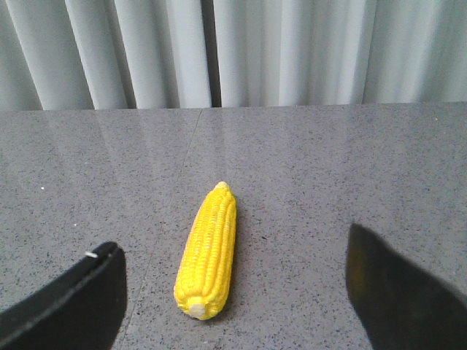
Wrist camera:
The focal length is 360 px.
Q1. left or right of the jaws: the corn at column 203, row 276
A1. left

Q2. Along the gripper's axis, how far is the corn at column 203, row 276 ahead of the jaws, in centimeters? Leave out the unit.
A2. 16.0

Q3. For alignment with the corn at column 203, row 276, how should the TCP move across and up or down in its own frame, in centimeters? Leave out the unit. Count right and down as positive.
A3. -2.8, 12.8

